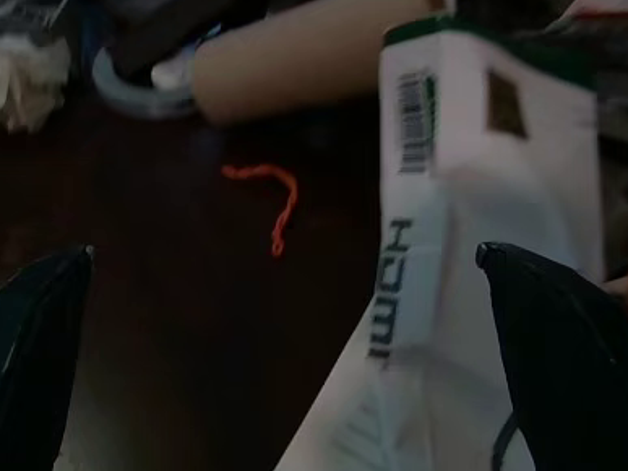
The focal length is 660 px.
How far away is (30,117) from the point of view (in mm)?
299

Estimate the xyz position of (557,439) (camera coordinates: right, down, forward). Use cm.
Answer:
(3.0, 2.5, 9.0)

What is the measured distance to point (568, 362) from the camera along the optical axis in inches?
3.42

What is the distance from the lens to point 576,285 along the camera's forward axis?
0.085 metres

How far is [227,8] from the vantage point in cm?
31.4

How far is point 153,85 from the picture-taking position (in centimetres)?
31.8

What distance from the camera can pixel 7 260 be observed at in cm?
25.2

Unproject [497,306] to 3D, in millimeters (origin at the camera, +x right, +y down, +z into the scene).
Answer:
(26, 10, 100)

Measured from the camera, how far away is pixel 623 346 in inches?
3.26

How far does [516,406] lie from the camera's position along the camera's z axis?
97mm

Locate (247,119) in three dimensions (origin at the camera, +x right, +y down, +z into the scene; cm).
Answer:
(-3.0, -5.2, 29.0)

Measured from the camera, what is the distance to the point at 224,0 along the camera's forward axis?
0.312m
